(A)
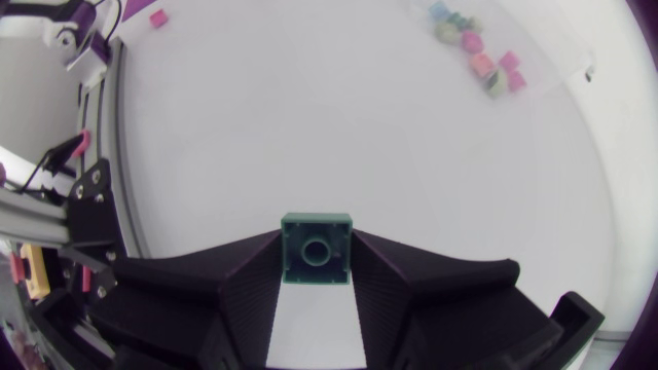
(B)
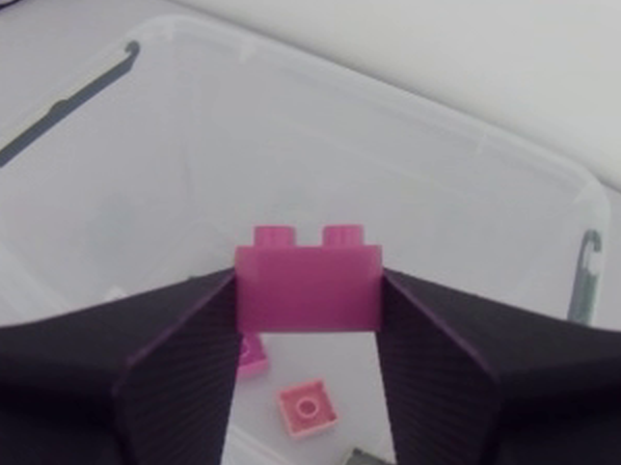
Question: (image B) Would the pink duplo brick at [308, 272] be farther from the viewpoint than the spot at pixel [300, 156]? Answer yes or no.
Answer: no

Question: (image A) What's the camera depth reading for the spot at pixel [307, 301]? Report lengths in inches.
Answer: 7.4 inches

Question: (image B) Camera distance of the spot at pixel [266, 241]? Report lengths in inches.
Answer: 4.0 inches

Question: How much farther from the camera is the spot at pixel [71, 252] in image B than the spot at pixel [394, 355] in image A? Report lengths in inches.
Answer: 9.6 inches

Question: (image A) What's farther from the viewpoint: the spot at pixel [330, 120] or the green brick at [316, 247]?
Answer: the spot at pixel [330, 120]

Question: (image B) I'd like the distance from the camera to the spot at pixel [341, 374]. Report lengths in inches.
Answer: 12.6 inches

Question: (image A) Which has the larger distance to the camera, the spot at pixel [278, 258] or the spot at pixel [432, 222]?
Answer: the spot at pixel [432, 222]

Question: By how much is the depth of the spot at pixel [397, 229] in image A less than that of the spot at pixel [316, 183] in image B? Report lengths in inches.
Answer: 3.3 inches

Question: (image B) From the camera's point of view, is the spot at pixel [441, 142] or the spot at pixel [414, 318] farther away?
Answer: the spot at pixel [441, 142]

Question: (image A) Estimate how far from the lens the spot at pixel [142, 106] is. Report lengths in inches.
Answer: 9.6 inches

